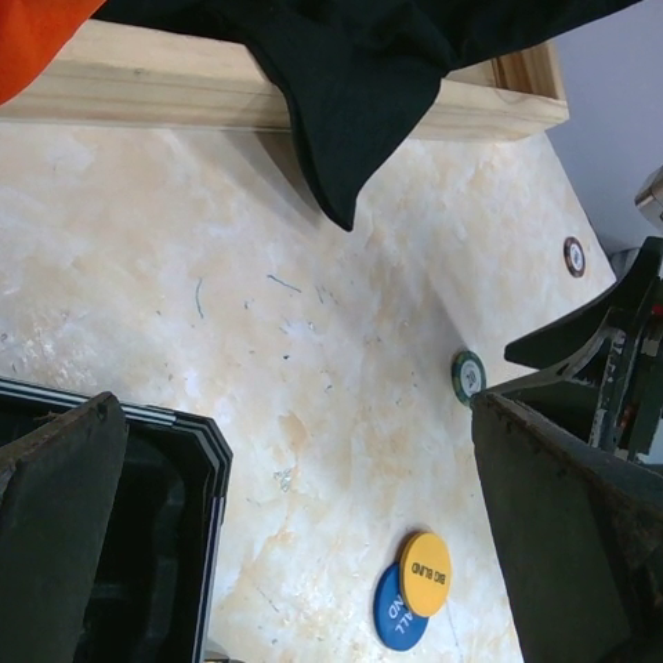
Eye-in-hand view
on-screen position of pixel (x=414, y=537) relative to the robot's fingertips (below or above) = Below
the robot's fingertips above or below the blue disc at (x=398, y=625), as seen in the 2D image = Above
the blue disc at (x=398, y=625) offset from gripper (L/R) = Right: 2.3 inches
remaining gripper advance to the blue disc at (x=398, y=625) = 0.4 inches
